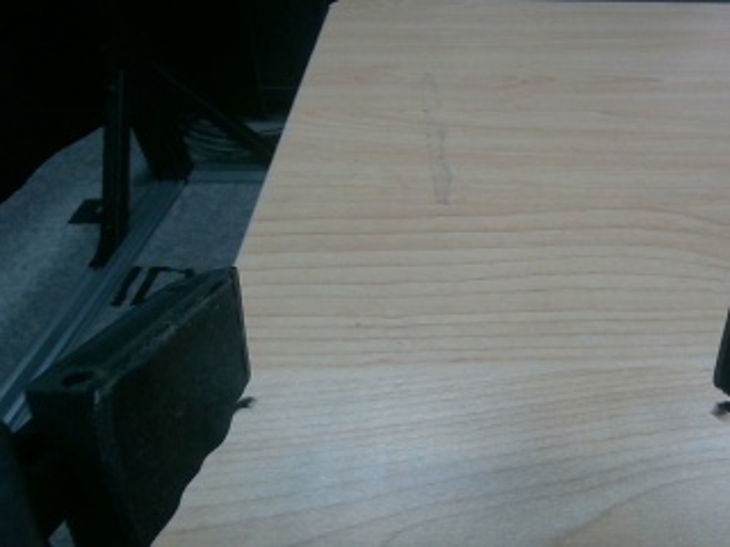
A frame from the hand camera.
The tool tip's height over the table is 4.2cm.
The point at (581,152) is 0.0cm above the table.
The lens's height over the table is 12.3cm.
